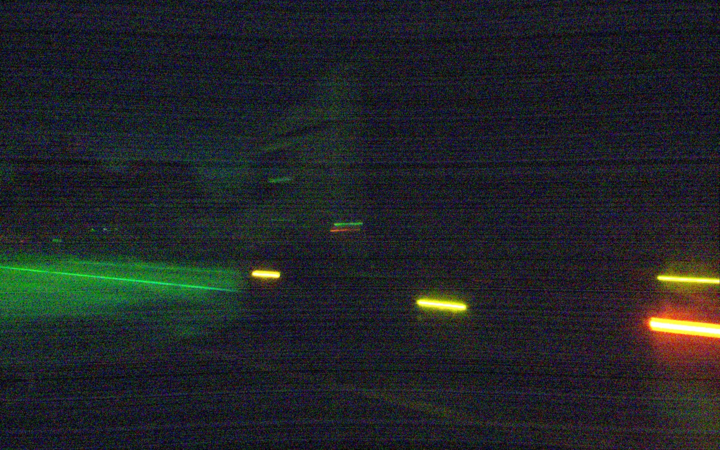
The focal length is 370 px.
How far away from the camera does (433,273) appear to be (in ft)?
16.1

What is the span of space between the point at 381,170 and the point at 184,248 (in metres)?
15.1

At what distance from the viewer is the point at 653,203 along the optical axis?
3099 millimetres

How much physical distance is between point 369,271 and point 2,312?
7.28 meters

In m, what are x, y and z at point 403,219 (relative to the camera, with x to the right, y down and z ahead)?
(0.52, -0.14, 4.44)

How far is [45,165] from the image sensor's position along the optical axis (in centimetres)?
3252

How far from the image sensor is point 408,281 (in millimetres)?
4403

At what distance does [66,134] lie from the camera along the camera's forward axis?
118 ft

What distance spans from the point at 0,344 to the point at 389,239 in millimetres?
5387

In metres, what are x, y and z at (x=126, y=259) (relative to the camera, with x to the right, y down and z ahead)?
(-12.86, 1.46, 20.28)

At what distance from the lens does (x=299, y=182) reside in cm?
531

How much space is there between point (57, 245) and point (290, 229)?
26080mm

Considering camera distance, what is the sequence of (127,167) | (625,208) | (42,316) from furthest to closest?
(127,167)
(42,316)
(625,208)

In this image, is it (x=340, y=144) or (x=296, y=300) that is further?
(x=296, y=300)

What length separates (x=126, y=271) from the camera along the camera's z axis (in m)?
15.0

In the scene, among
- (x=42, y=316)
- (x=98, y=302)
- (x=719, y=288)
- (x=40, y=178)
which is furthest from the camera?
(x=40, y=178)

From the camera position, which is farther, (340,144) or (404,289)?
(340,144)

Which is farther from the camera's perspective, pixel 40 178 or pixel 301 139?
pixel 40 178

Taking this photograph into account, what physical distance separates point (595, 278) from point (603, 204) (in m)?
0.92

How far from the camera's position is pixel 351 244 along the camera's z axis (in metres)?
4.91

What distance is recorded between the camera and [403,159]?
4417 mm

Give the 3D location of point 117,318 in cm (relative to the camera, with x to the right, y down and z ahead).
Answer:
(-428, 146, 648)

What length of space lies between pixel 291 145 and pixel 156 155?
29.6m
